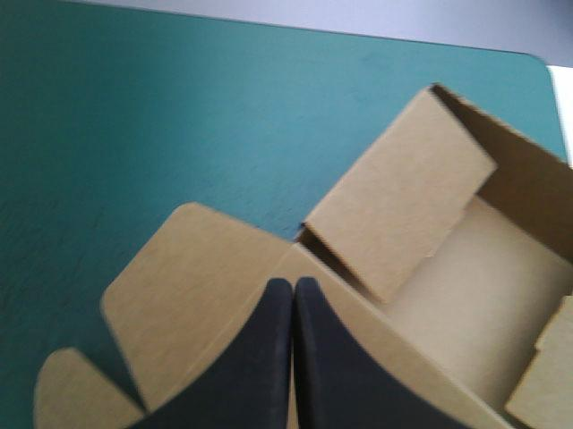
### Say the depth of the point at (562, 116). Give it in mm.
531 millimeters

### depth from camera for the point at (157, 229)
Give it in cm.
44.9 centimeters

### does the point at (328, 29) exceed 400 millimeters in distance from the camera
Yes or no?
Yes

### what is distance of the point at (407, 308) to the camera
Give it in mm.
420 millimeters

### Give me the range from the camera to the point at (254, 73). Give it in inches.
21.2 inches

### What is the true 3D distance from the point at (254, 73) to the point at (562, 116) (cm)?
37.1 centimeters

